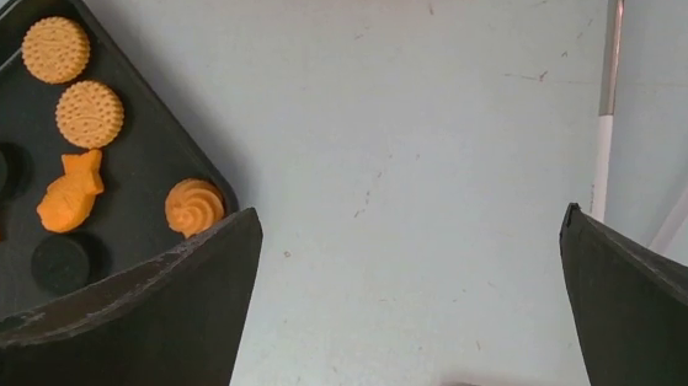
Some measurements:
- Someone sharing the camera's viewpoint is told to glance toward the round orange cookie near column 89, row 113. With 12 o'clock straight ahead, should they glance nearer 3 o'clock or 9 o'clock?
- 9 o'clock
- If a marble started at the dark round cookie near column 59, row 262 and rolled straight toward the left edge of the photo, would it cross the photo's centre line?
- no
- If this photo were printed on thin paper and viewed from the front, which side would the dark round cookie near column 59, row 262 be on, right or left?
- left
